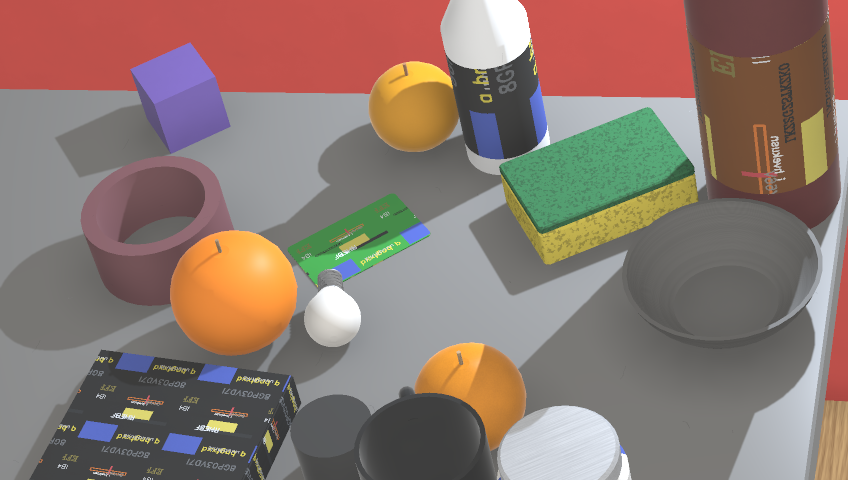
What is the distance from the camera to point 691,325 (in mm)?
1489

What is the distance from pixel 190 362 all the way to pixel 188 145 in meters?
0.245

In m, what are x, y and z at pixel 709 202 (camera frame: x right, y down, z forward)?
(0.184, -0.024, 1.519)

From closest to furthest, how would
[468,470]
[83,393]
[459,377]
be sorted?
[468,470] < [459,377] < [83,393]

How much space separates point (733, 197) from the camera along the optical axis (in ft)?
5.004

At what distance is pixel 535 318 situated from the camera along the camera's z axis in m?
1.523

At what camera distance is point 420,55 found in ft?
6.997

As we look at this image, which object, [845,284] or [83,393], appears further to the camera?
[845,284]

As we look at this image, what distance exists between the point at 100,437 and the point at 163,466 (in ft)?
0.173

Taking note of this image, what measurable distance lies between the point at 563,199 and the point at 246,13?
2.203 ft

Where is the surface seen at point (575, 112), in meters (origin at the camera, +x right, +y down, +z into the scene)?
(0.107, -0.090, 1.660)

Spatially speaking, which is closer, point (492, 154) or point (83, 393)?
point (83, 393)

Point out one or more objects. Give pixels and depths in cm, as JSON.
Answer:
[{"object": "bowl", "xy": [722, 272], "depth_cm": 151.8}, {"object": "bulb", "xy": [332, 312], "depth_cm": 151.1}]

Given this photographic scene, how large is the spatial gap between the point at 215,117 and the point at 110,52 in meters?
0.538

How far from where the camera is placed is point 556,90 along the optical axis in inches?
83.75

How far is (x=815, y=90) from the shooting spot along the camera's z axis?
1465 mm

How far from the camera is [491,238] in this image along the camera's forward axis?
5.195ft

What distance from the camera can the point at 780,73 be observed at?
4.728 ft
